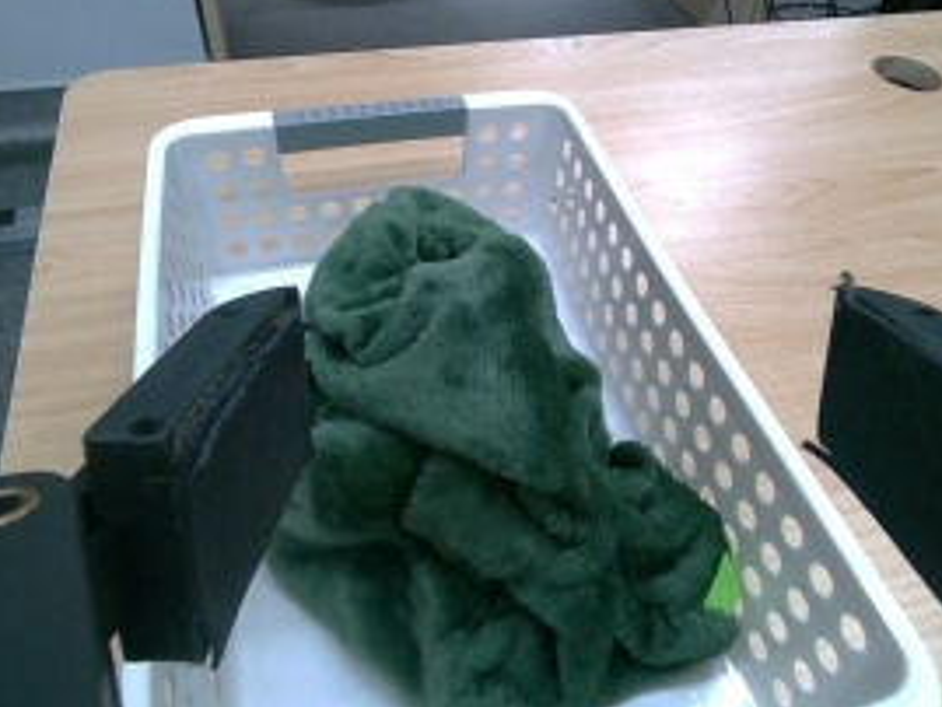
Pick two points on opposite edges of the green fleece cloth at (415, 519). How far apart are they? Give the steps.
Physical span ≈ 11.5 cm
Edge pixels: (300, 600), (602, 391)
Span in the image = sqrt((602 - 300)^2 + (600 - 391)^2) = 367 px
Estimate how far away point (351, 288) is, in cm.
25.7
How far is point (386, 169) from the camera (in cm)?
34.4
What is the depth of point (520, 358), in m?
0.21
